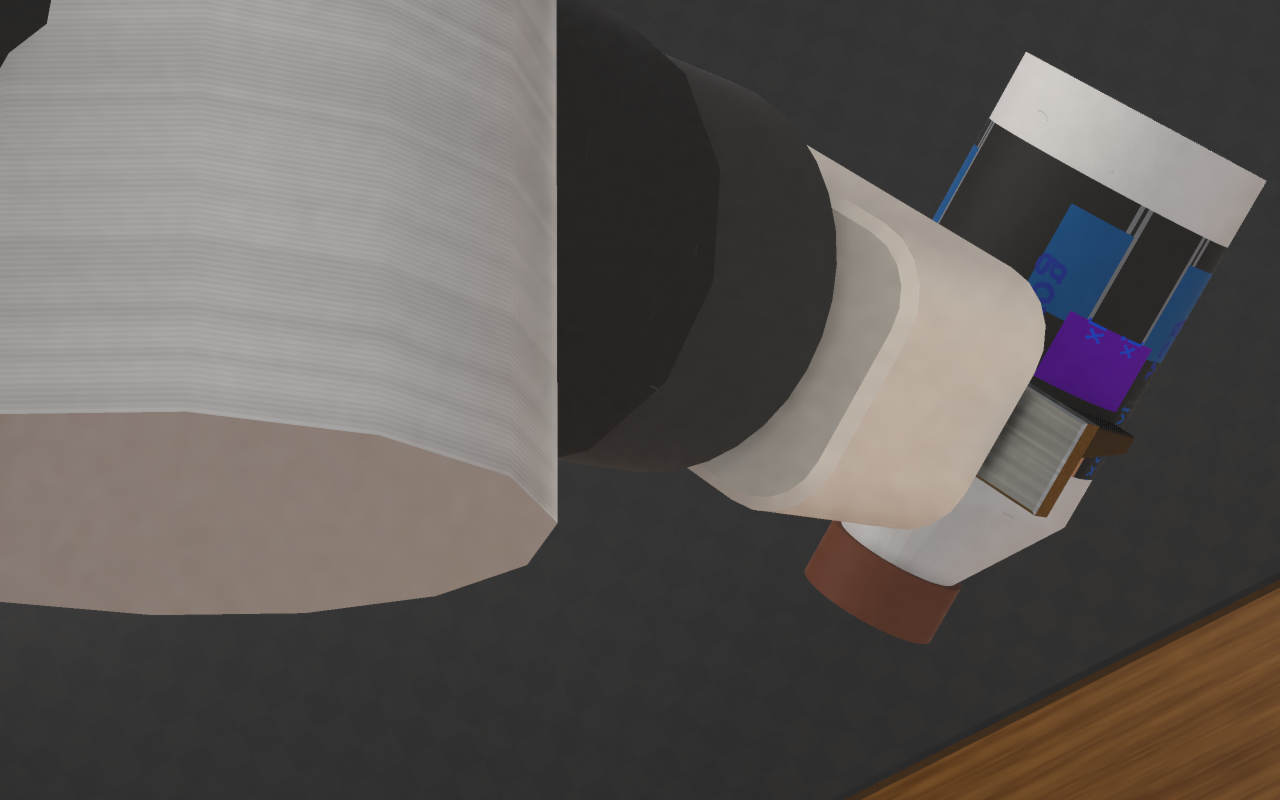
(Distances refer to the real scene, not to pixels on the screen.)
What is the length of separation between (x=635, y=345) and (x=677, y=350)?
0.034 feet

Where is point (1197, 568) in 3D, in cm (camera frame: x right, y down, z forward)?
(17.6, 5.3, 78.1)

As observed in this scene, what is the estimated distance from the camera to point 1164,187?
47.0 centimetres

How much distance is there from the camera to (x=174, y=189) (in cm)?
25.5

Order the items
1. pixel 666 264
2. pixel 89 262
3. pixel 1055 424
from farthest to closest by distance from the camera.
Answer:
1. pixel 1055 424
2. pixel 666 264
3. pixel 89 262

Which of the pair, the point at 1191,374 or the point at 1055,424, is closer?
the point at 1055,424

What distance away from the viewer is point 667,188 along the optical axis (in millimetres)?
334

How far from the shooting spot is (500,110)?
0.930 ft

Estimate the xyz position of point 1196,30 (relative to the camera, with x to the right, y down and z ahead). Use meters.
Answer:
(0.189, -0.126, 0.839)

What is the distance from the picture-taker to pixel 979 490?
19.00 inches

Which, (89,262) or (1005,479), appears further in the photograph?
(1005,479)

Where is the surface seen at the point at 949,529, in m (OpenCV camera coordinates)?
(0.061, 0.026, 0.490)

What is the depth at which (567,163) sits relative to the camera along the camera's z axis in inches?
12.38

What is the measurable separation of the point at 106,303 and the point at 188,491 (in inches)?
1.24

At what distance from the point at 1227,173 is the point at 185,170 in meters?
0.27

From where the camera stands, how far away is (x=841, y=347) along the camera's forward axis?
38.0cm

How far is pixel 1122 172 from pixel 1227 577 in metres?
0.34

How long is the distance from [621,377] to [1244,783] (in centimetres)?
142.1

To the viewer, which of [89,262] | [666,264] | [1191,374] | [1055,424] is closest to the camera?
[89,262]

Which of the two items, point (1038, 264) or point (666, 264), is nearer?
point (666, 264)

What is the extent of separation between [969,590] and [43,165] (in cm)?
55.5

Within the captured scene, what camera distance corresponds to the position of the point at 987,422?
412mm

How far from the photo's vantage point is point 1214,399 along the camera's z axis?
79.9 cm
